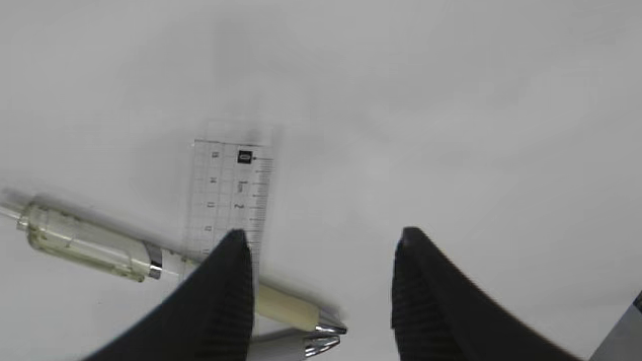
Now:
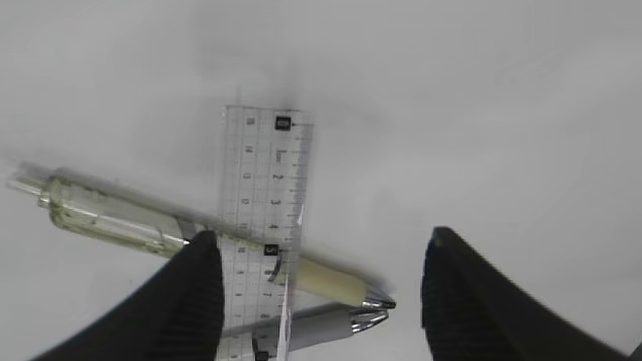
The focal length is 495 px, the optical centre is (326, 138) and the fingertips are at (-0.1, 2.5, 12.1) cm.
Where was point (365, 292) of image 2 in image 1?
[318, 318]
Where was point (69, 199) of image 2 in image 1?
[46, 223]
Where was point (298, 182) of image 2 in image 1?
[257, 211]
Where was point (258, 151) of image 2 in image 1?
[221, 182]
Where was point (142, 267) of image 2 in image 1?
[110, 290]
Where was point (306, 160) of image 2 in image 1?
[265, 191]
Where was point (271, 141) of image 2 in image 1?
[234, 173]
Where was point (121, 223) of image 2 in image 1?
[93, 247]
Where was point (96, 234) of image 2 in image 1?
[69, 257]
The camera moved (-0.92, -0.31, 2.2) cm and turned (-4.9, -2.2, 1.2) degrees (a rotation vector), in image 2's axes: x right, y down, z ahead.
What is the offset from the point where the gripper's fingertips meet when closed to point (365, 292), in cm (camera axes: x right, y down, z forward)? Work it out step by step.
Match in image 1: (318, 318)
Lens distortion: small
With the camera's turn undone = (318, 318) rotated by (4.9, 2.2, -1.2) degrees = (340, 271)
Shift in x = 340 - 365 = -25 px
Pixels from centre = 340 - 326 = 14 px
Depth = (focal length * move right - pixels from centre * move ahead) / shift = (495 * (-0.92) - 14 * 2.2) / (-25) = (-455.4 - 30.8) / (-25) = -486.2 / (-25) = 19.4 cm
Right of the camera = (x - centre x) * depth / focal length = (365 - 326) * 19.4 / 495 = 1.5 cm
Down from the camera = (y - centre y) * depth / focal length = (292 - 138) * 19.4 / 495 = 6.0 cm
Offset = (right, down, depth) - fingertips = (1.5, 6.0, 19.4) - (-0.1, 2.5, 12.1) = (1.6, 3.5, 7.3) cm
Between the fingers? no
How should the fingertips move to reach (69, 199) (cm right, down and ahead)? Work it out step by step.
Match in image 1: (46, 223)
Lens distortion: small
With the camera's turn undone = (46, 223) rotated by (4.9, 2.2, -1.2) degrees = (75, 184)
Shift in y = 184 - 199 = -15 px
Pixels from centre = 184 - 138 = 46 px
Depth = (focal length * move down - pixels from centre * move ahead) / shift = (495 * (-0.31) - 46 * 2.2) / (-15) = (-153.45 - 101.2) / (-15) = -254.65 / (-15) = 17.0 cm
Right of the camera = (x - centre x) * depth / focal length = (69 - 326) * 17.0 / 495 = -8.8 cm
Down from the camera = (y - centre y) * depth / focal length = (199 - 138) * 17.0 / 495 = 2.1 cm
Offset = (right, down, depth) - fingertips = (-8.8, 2.1, 17.0) - (-0.1, 2.5, 12.1) = (-8.7, -0.4, 4.9) cm
Between the fingers? no
